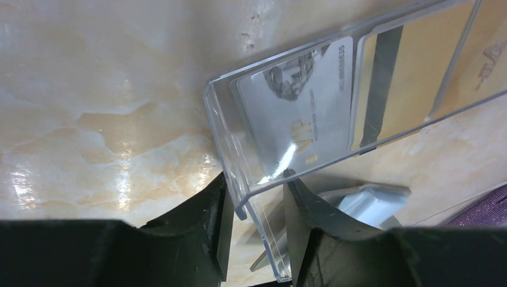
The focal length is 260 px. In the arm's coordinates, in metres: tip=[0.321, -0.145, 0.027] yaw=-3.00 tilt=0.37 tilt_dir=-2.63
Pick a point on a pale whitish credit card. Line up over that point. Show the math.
Pale whitish credit card: pixel (296, 94)
Where the gripper would land: (250, 161)
Error right in the picture ≈ 0.025 m
Error up in the picture ≈ 0.044 m
Picture right, in the arm's axes = (cos(yaw), sin(yaw)) = (cos(-3.00), sin(-3.00)) = (-0.990, -0.141)
Picture up, in the arm's axes = (-sin(yaw), cos(yaw)) = (0.141, -0.990)
Move = error right × picture right + error up × picture up = 0.025 × (-0.990, -0.141) + 0.044 × (0.141, -0.990) = (-0.019, -0.047) m
Goal = tip + move = (0.321, -0.145) + (-0.019, -0.047) = (0.302, -0.192) m
Length of the move = √((-0.019)² + (-0.047)²) = 0.051 m
Lined up to begin with (within 0.02 m)? 0.051 ≥ 0.02, so no
